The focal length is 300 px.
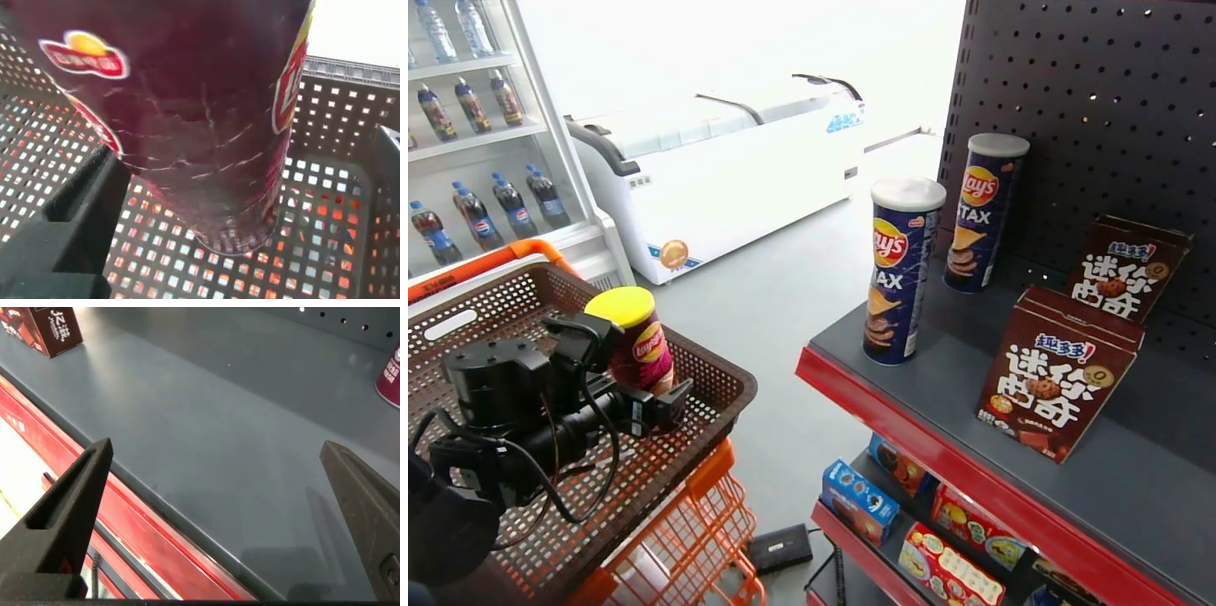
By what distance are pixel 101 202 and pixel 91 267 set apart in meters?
0.018

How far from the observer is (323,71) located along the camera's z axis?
211 millimetres

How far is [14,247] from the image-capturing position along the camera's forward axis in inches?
3.06

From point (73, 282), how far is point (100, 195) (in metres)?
0.030

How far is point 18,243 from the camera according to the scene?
79 millimetres

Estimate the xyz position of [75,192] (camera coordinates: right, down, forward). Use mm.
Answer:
(-38, 13, 96)

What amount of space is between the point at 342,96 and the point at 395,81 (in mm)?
35

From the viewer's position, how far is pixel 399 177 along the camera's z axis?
0.327ft

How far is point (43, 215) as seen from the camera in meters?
0.086

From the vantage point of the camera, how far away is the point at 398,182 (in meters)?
0.100

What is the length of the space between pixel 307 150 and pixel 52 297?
23.1cm

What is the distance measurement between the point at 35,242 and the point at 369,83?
20.8 centimetres

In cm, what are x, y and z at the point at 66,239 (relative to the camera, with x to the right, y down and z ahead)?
(-3.3, 2.2, 7.9)

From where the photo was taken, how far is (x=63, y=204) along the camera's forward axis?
92mm

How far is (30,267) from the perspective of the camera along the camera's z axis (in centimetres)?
7.2

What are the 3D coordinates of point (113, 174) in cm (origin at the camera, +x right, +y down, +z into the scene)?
(-2.9, 0.8, 10.6)

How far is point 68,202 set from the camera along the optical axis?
0.306ft
